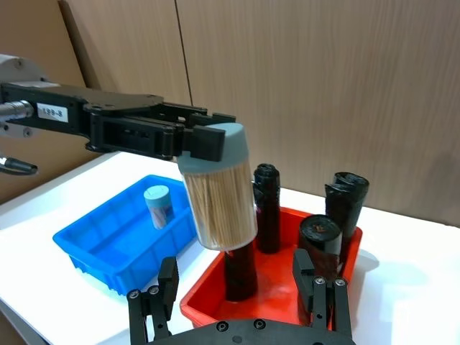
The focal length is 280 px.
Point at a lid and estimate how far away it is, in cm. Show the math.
Position in the image: (157, 197)
Opposite edges: (144, 196), (169, 196)
Size in the image = 169 - 144 = 25 px
True size ~ 4.8 cm
Distance from the camera = focal length * true size / size in the image = 280 * 4.8 / 25 = 53.8 cm
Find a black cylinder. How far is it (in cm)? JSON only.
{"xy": [266, 174], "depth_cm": 43.0}
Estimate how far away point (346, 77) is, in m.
0.495
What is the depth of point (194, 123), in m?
0.224
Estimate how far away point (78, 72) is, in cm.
85.0
